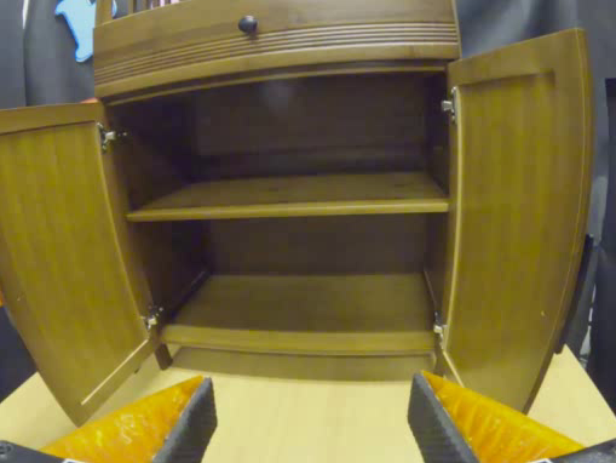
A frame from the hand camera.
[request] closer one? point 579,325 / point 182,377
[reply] point 182,377
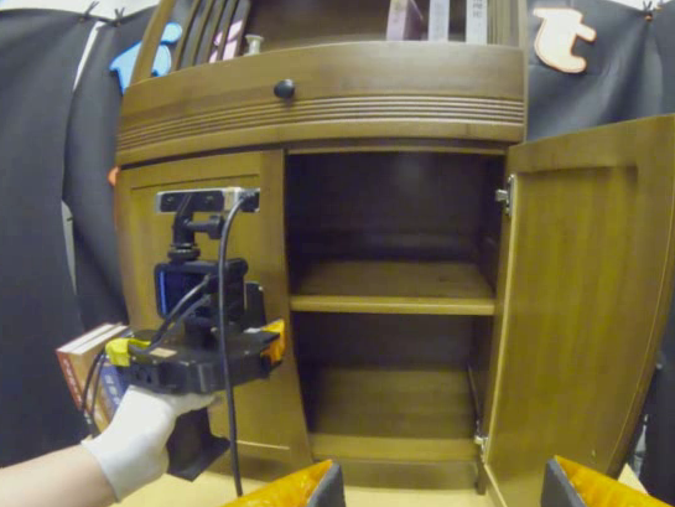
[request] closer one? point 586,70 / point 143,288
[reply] point 143,288
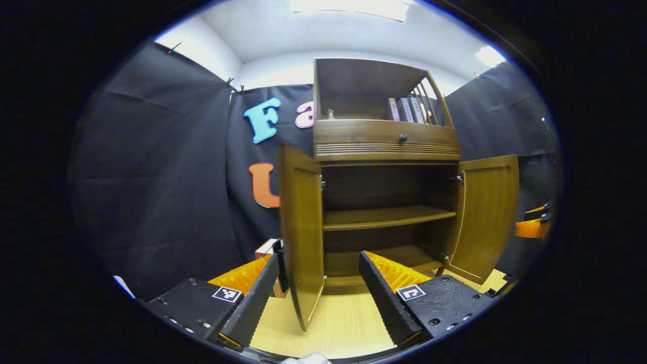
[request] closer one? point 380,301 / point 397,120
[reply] point 380,301
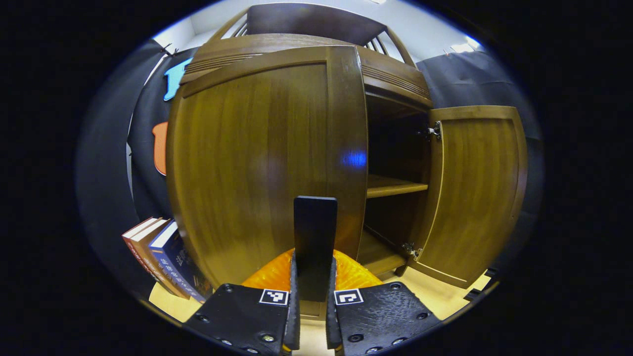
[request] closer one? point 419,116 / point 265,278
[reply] point 265,278
